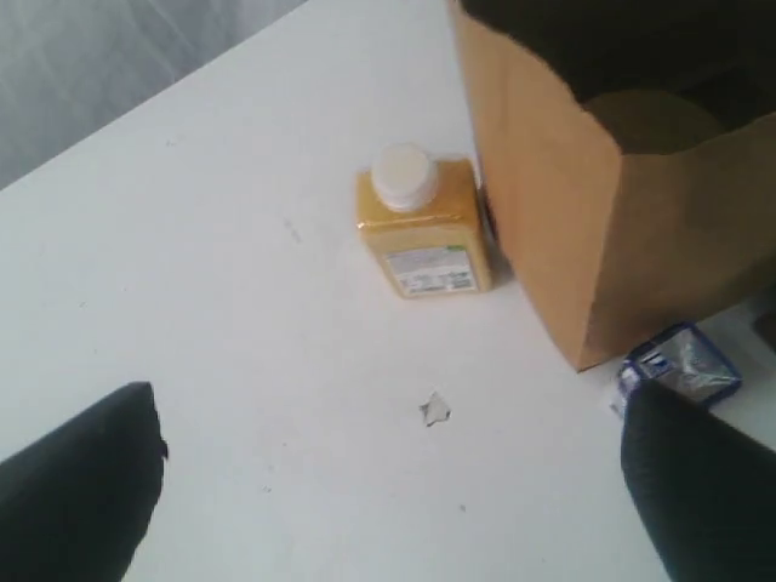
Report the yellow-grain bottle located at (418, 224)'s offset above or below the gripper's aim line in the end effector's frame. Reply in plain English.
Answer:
You'd move 3.7 cm down.
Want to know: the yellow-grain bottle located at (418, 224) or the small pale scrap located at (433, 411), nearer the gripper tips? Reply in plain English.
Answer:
The yellow-grain bottle is nearer.
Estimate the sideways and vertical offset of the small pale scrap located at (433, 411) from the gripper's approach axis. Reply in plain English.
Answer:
It's 3.4 cm right and 19.1 cm down in the gripper's frame.
